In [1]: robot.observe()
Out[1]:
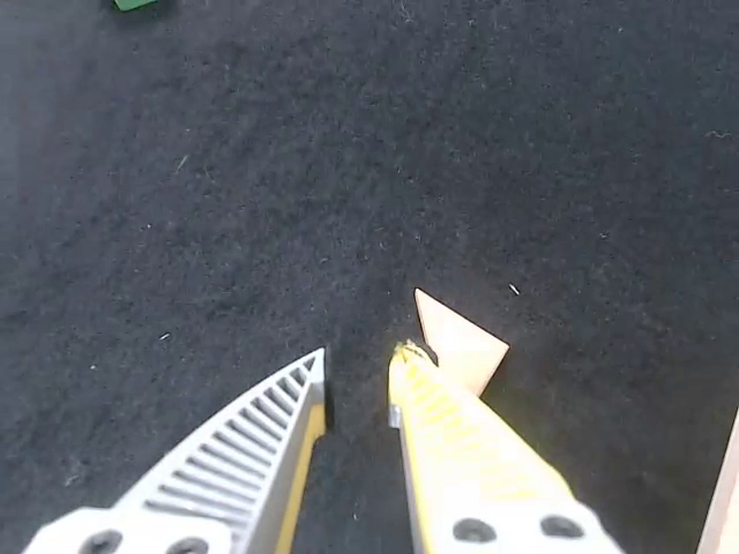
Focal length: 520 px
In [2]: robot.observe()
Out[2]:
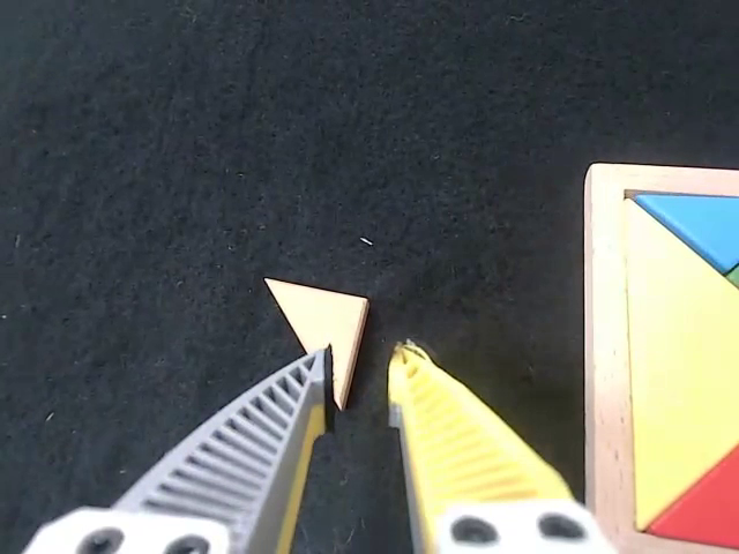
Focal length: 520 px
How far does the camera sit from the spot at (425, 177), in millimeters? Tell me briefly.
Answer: Its depth is about 184 mm.
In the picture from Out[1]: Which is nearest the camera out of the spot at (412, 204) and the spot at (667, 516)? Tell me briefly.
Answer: The spot at (667, 516) sits closer.
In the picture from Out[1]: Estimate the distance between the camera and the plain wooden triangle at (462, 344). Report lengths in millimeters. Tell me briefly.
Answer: 165 mm or so.
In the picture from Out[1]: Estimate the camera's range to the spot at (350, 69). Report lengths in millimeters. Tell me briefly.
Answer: Looks like 224 mm.
